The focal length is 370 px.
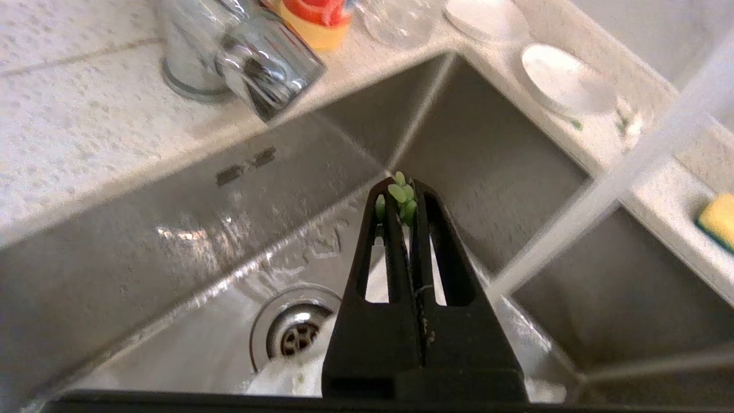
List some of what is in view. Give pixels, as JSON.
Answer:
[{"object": "steel sink", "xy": [172, 241]}]

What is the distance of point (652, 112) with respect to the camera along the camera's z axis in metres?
0.437
